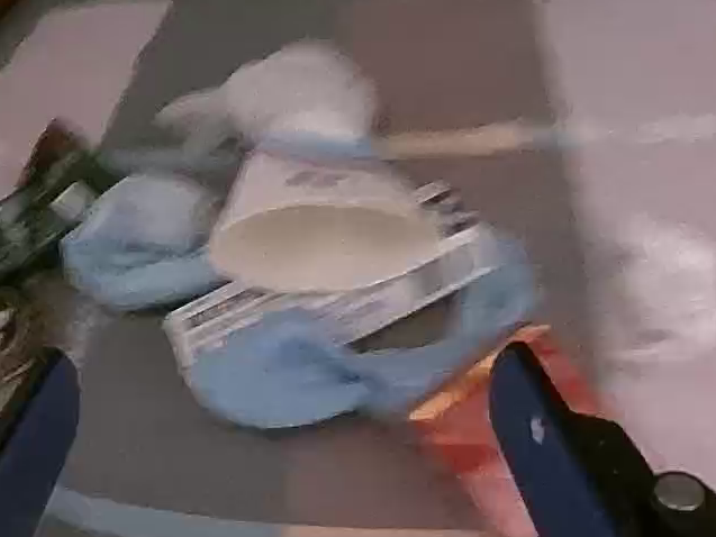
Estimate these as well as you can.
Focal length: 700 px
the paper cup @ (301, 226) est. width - 2.1in.
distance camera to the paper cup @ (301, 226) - 10.3in.
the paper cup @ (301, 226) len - 3.4in.
